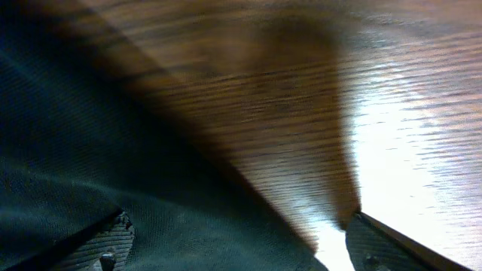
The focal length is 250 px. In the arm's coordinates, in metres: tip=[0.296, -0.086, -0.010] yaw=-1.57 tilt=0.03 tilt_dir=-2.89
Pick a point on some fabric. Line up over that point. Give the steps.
Fabric: pixel (94, 159)
Where the gripper would land: (238, 224)
Error right in the picture ≈ -0.048 m
Error up in the picture ≈ 0.030 m
Picture right, in the arm's axes = (cos(yaw), sin(yaw)) = (cos(-1.57), sin(-1.57)) = (0.001, -1.000)
Picture up, in the arm's axes = (-sin(yaw), cos(yaw)) = (1.000, 0.001)
Move = error right * picture right + error up * picture up = -0.048 * (0.001, -1.000) + 0.030 * (1.000, 0.001) = (0.030, 0.048) m
Goal = tip + move = (0.296, -0.086) + (0.030, 0.048) = (0.326, -0.038) m
Distance to move = sqrt(0.030^2 + 0.048^2) = 0.057 m
Lined up already (within 0.02 m)? 0.057 >= 0.02, so no
